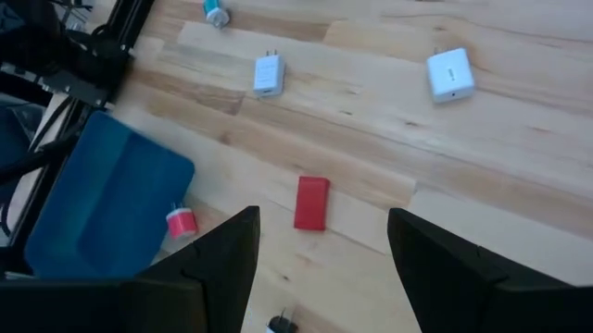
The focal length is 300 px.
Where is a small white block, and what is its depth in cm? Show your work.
Location: (449, 69)
Opposite edges: (445, 52), (455, 98)
Apparent size = √((455 − 445)² + (98 − 52)²) = 47 px
True size ≈ 5.0 cm
Depth = focal length × true size / apparent size = 300 × 5.0 / 47 = 31.9 cm
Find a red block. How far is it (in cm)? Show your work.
Location: (313, 185)
Opposite edges: (308, 230), (314, 177)
Apparent size = √((314 − 308)² + (230 − 177)²) = 53 px
True size ≈ 6.2 cm
Depth = focal length × true size / apparent size = 300 × 6.2 / 53 = 35.1 cm
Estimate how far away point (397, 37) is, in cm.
36.9
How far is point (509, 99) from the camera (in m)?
0.310
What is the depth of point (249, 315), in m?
0.373
